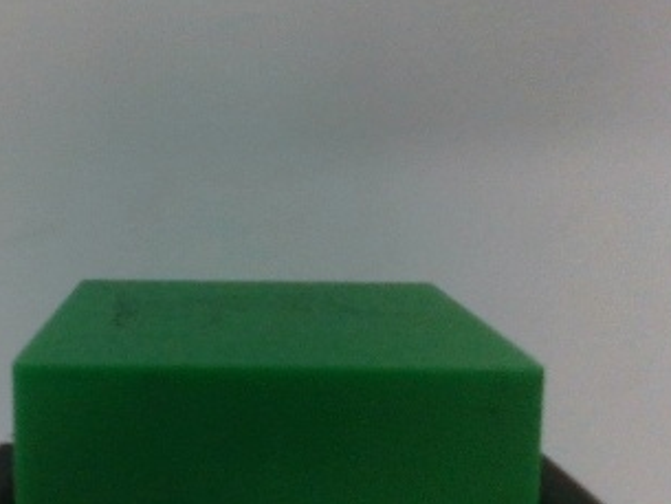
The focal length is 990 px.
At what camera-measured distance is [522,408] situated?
0.101m

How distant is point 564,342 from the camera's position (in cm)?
21.4

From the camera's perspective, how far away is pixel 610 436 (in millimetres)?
217

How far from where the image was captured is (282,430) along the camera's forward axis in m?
0.096

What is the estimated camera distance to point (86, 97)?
19.2 centimetres

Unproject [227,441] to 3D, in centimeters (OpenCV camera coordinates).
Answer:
(-1.0, 1.8, 9.6)

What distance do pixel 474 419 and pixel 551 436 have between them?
0.121 m

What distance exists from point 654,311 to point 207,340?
0.133m

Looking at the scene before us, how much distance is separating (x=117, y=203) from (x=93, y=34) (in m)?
0.033

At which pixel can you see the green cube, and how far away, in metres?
(273,456), 0.096 metres

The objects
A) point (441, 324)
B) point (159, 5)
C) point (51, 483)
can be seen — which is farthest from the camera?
point (159, 5)

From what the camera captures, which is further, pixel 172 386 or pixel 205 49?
pixel 205 49

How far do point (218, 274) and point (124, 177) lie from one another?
2.8cm

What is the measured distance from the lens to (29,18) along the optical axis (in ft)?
0.617

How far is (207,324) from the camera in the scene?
0.392 feet

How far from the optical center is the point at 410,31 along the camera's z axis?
20.0cm

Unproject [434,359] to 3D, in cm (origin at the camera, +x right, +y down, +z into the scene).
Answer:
(1.0, 1.1, 10.2)

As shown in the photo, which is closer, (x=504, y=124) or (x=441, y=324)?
(x=441, y=324)
